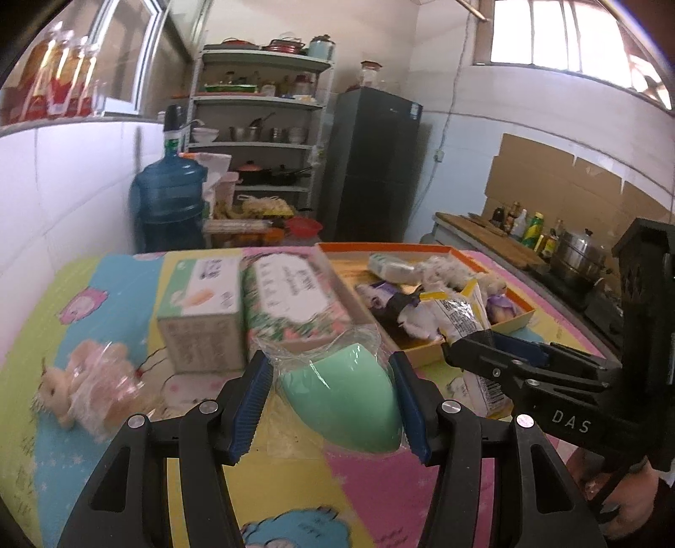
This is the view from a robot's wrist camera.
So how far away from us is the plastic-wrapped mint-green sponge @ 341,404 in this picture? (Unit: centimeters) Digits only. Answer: 8.8
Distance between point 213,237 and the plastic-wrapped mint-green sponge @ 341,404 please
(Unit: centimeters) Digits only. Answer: 99.1
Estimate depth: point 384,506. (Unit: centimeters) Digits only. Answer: 12.8
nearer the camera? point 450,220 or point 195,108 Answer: point 450,220
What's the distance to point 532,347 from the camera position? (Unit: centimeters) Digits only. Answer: 14.7
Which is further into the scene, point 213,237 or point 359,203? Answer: point 359,203
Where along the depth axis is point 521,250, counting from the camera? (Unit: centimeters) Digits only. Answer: 106.0
